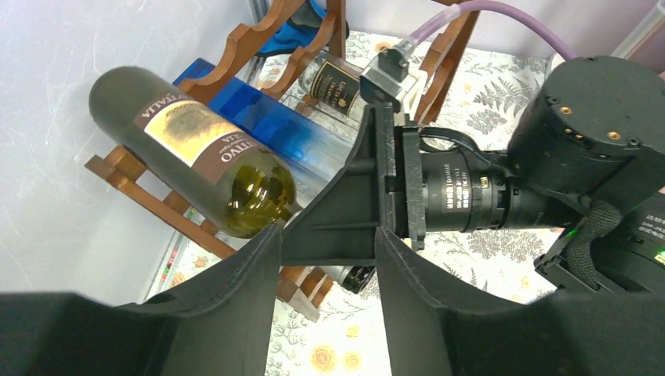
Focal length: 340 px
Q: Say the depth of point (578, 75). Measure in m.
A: 0.161 m
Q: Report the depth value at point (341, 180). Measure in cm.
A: 21.6 cm
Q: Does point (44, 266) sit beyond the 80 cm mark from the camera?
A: No
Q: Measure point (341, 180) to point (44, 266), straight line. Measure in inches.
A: 14.8 in
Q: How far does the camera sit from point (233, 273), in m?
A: 0.091 m
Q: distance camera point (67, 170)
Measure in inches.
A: 14.8 in
